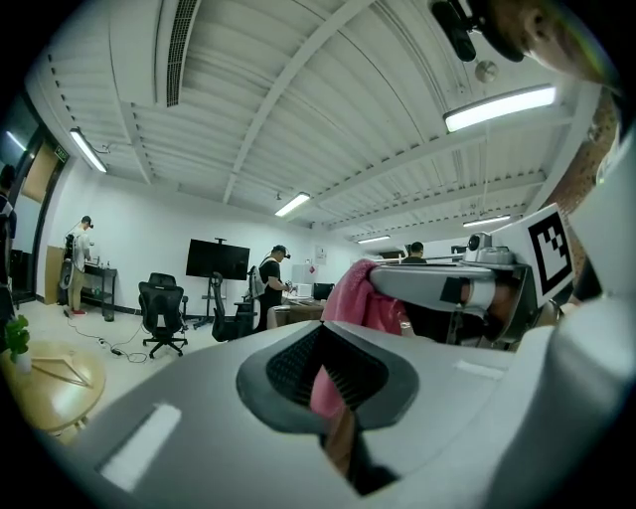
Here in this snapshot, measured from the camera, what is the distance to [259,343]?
0.081 meters
